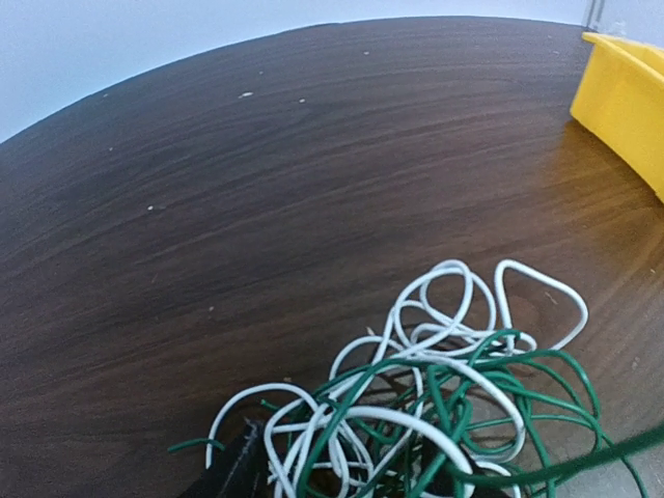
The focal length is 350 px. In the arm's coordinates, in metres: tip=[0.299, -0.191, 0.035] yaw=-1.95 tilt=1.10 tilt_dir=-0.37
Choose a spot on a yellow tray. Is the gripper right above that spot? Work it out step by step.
Yellow tray: at (618, 101)
Where the gripper would land: (345, 445)
Gap right in the picture ≈ 0.210 m
Gap up in the picture ≈ 0.195 m
Picture right, in the arm's axes = (cos(yaw), sin(yaw)) = (cos(-1.95), sin(-1.95)) = (-0.370, -0.929)
Picture up, in the arm's axes = (-sin(yaw), cos(yaw)) = (0.929, -0.370)
Move = gap right × picture right + gap up × picture up = 0.210 × (-0.370, -0.929) + 0.195 × (0.929, -0.370) = (0.103, -0.267) m
Goal = tip + move = (0.299, -0.191) + (0.103, -0.267) = (0.402, -0.458) m
Length of the move = √(0.103² + (-0.267)²) = 0.286 m
Lined up (within 0.02 m)? 0.286 ≥ 0.02, so no
